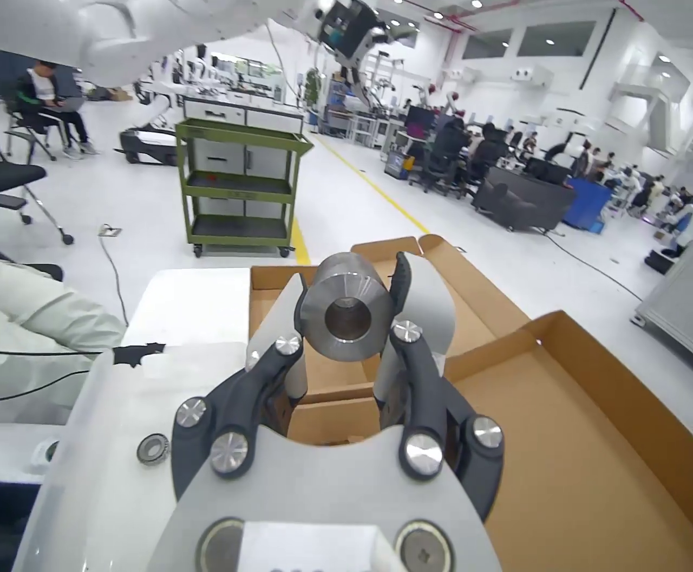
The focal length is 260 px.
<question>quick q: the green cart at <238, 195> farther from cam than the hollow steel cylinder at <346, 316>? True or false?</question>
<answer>True</answer>
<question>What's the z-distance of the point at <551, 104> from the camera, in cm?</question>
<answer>415.5cm</answer>
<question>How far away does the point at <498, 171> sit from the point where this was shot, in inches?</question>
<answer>124.2in</answer>
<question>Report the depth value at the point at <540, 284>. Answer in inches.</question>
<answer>84.8in</answer>
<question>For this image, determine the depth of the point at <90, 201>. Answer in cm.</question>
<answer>196.9cm</answer>
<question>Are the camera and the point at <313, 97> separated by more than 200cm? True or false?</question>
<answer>True</answer>
